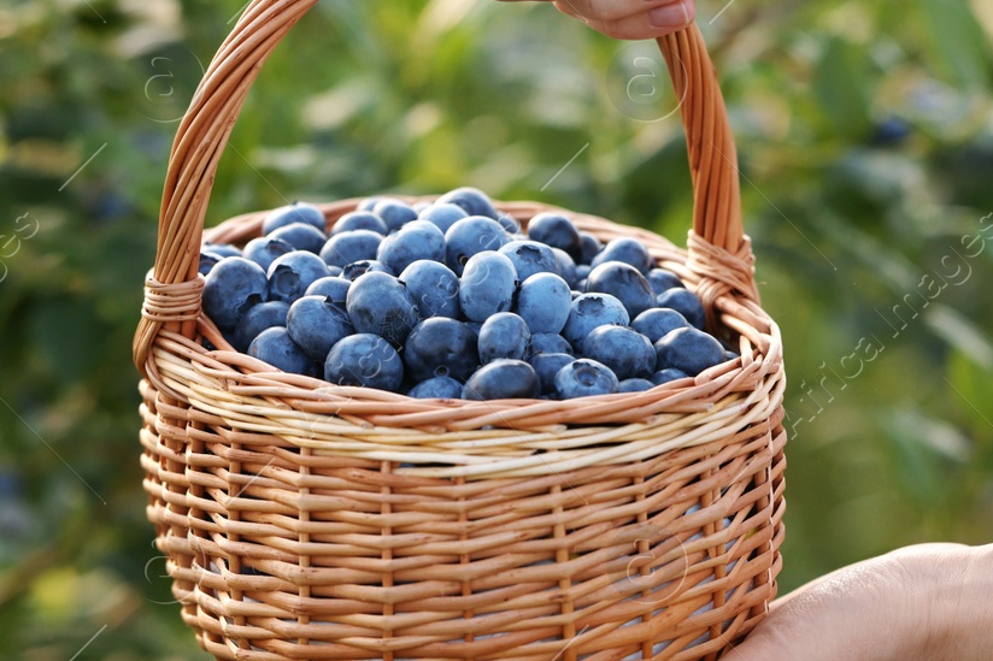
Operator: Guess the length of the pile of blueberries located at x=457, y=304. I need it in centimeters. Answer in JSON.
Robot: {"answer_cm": 14}
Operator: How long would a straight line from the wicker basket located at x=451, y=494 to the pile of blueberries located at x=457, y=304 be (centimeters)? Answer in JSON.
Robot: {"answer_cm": 6}
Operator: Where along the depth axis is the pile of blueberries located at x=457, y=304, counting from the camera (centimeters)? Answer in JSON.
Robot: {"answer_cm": 61}
